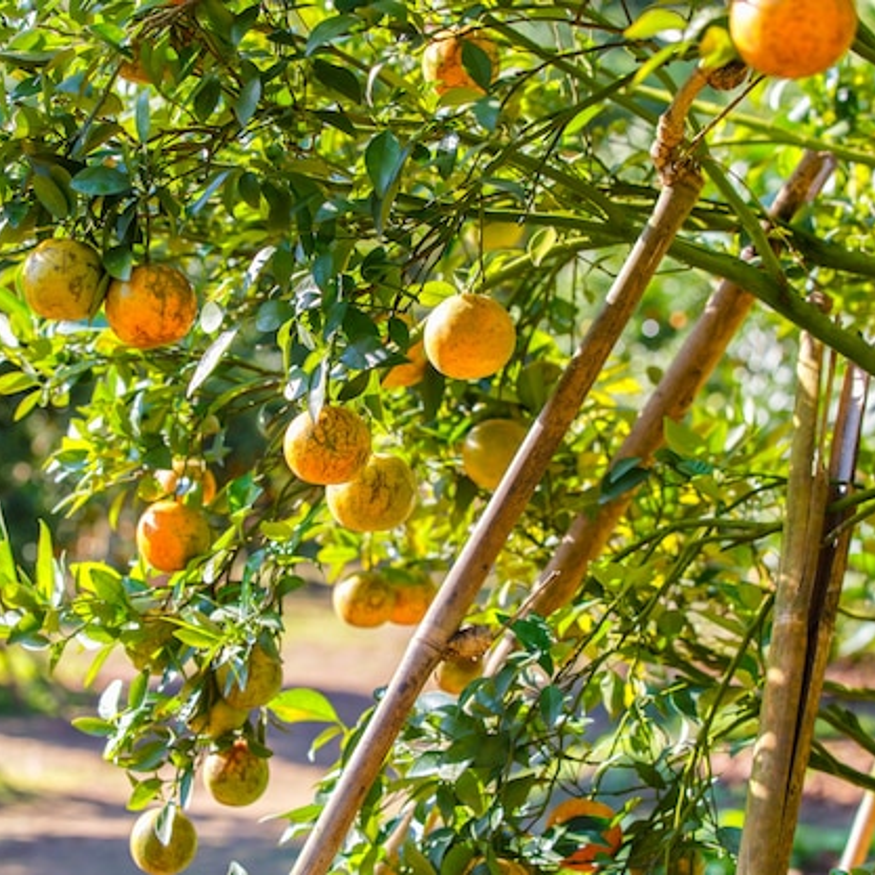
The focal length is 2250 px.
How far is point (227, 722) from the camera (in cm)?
187.5
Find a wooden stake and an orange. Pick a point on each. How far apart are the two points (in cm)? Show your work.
Wooden stake: at (664, 408), depth ≈ 203.9 cm
Orange: at (150, 307), depth ≈ 167.8 cm
Offset in the image plane ≈ 44.0 cm
Depth offset = 203.9 - 167.8 = 36.1 cm
Total distance = √(offset in the image plane² + depth offset²) = √(44.0² + 36.1²) = 56.9 cm
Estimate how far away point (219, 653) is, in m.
1.830
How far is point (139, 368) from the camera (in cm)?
198.5
